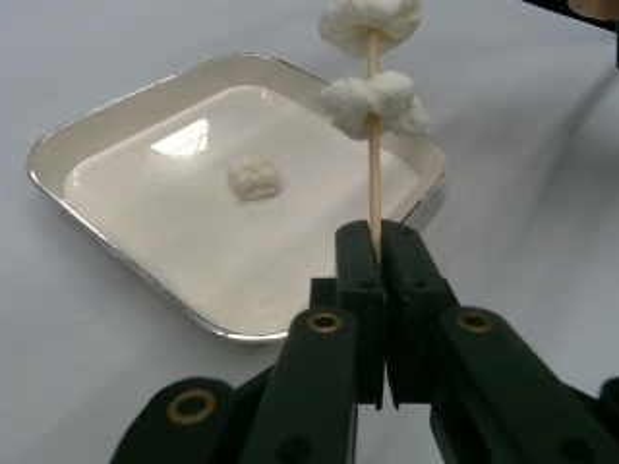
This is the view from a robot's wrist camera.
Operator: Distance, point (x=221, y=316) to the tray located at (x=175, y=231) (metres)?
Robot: Just about 0.047 m.
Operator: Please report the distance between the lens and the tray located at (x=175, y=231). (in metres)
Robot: It's about 0.184 m away.
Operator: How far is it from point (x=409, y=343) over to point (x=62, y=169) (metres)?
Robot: Best guess: 0.185 m.
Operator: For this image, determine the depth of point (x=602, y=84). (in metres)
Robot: Point (x=602, y=84) sits about 0.318 m away.
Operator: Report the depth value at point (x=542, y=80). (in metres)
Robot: It's roughly 0.314 m from the lens.
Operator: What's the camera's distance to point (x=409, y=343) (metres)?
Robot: That's 0.073 m.
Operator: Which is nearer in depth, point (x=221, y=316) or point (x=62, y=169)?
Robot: I'd say point (x=221, y=316).
